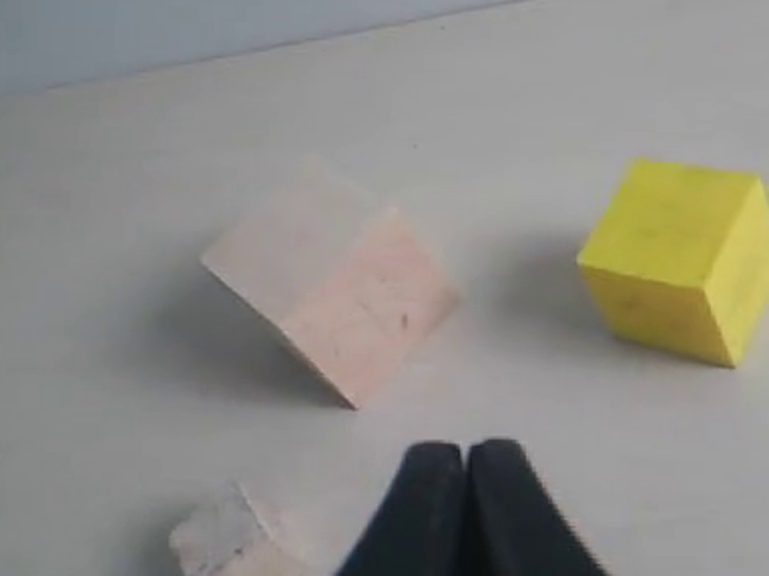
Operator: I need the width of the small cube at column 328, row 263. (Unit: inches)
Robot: 4.1 inches
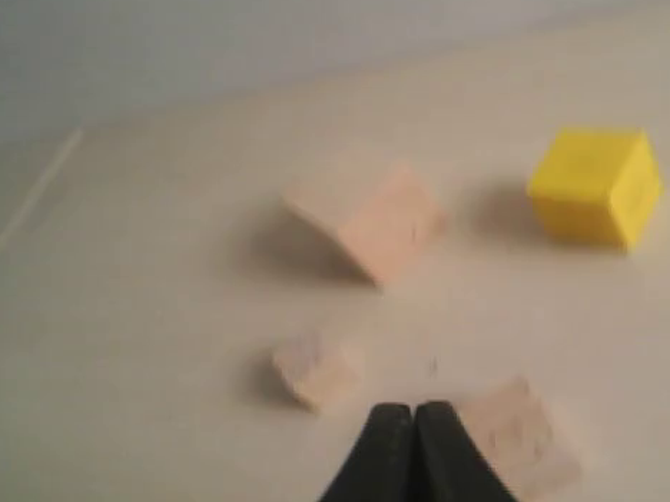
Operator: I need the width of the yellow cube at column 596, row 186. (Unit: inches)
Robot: 3.8 inches
